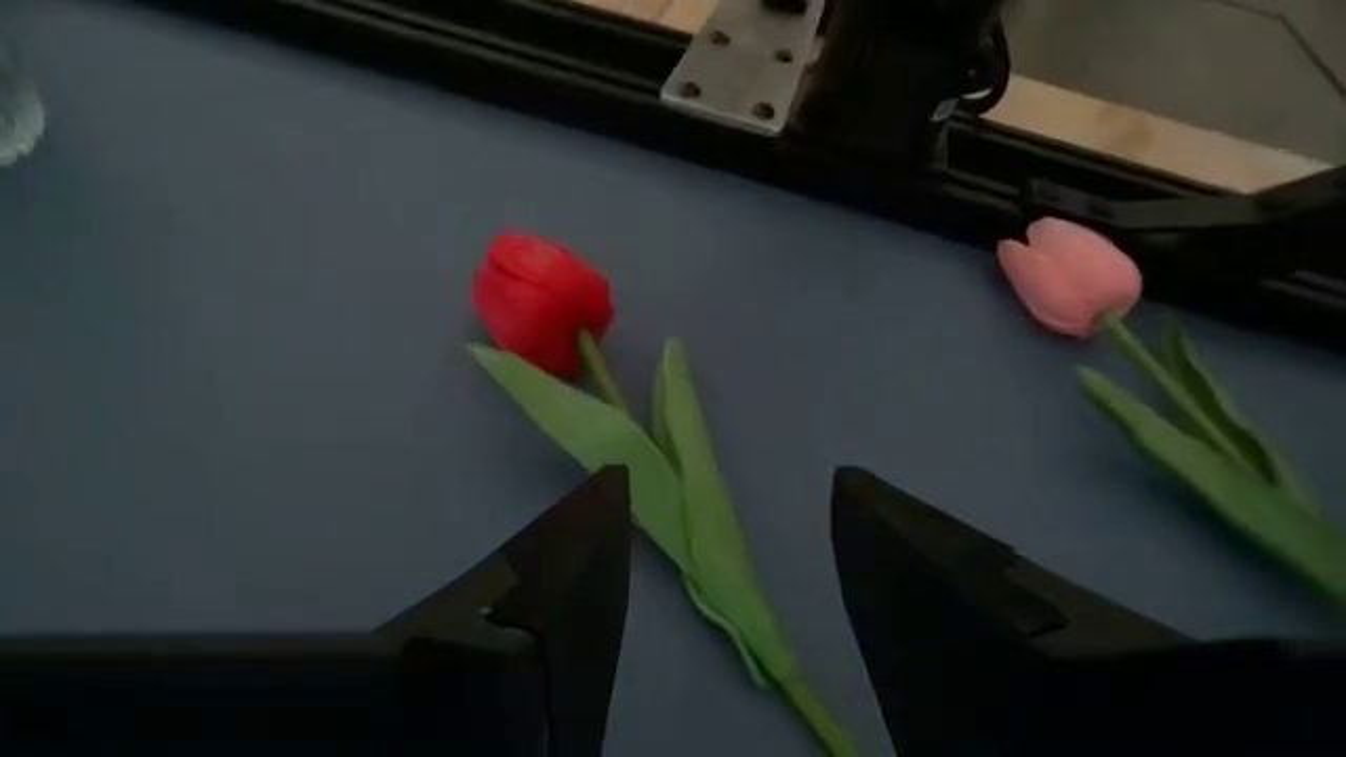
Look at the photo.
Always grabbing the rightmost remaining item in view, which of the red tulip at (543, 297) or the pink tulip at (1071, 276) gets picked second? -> The red tulip
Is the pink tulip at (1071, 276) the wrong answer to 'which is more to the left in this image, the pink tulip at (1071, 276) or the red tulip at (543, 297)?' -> Yes
